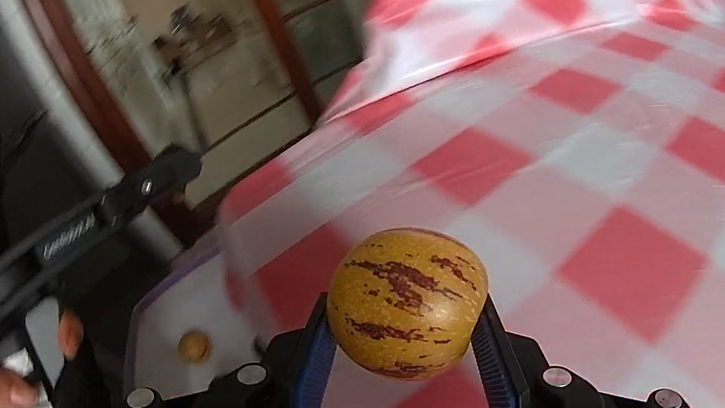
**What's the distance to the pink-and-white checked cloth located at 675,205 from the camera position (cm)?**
16.1 cm

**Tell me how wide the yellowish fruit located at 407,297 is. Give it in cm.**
4.0 cm

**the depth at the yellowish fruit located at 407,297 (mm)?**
91 mm

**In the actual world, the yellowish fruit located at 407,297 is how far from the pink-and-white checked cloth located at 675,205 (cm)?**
15.7 cm

